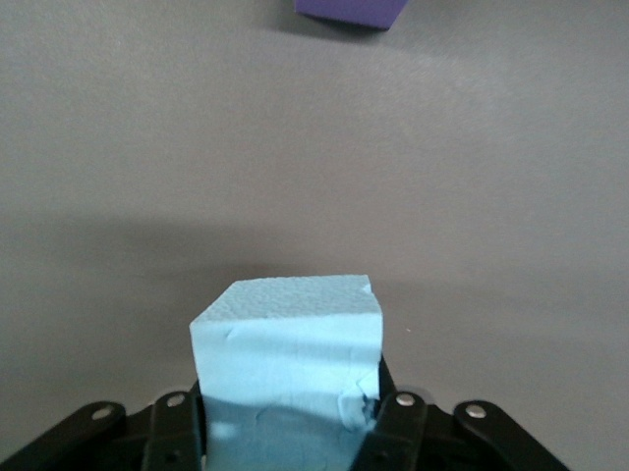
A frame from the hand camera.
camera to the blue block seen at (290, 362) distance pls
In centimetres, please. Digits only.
11.1
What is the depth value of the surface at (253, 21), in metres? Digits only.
0.239
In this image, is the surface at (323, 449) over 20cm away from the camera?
no
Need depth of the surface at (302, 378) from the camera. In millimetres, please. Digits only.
112
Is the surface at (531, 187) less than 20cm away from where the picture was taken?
no
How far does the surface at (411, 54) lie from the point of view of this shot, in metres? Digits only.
0.246
